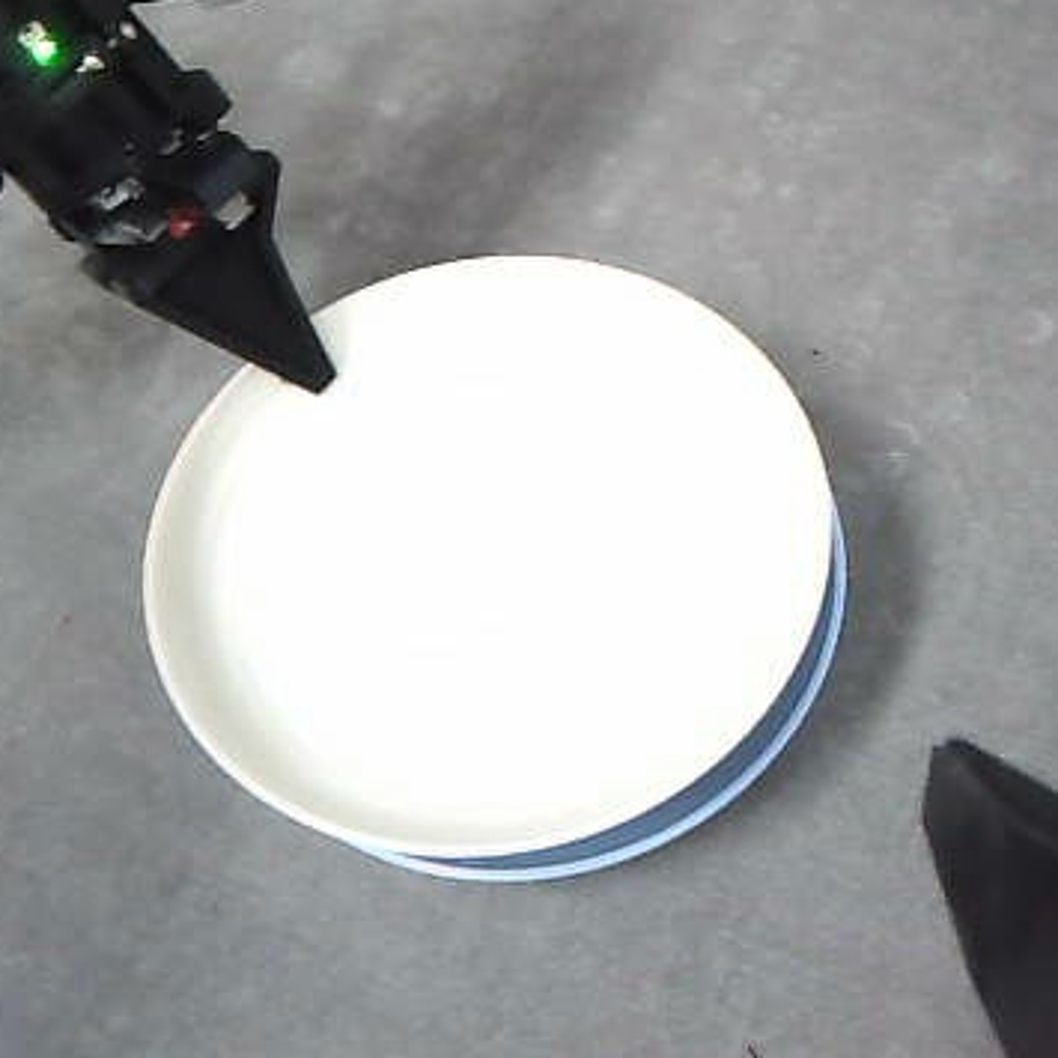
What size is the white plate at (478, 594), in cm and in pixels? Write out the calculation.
Real size ≈ 20.0 cm
Edges: (221, 761), (762, 355)
Size in pixels = √((762 - 221)² + (761 - 355)²) = 676 px
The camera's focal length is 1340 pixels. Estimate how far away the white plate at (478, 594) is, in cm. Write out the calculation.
Depth = focal length · real size / size in pixels = 1340 · 20.0 / 676 = 39.6 cm
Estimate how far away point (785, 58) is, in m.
0.558
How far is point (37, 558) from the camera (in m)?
0.499
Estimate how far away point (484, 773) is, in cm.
38.9
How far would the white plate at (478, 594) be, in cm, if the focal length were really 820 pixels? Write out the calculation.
Depth = focal length · real size / size in pixels = 820 · 20.0 / 676 = 24.3 cm
